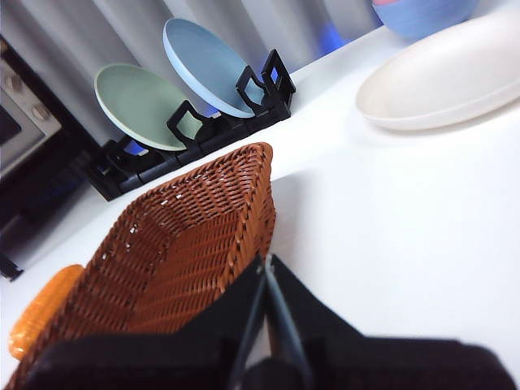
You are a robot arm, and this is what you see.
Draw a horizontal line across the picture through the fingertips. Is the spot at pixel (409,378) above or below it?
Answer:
below
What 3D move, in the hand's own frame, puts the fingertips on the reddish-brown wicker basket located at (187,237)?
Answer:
3.5 inches left, 4.8 inches down, 10.3 inches forward
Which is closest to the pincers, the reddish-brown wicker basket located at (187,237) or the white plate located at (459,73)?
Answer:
reddish-brown wicker basket
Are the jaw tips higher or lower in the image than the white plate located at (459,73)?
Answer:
lower
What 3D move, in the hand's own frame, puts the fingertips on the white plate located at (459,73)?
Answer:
8.1 inches right, 2.0 inches up, 12.2 inches forward
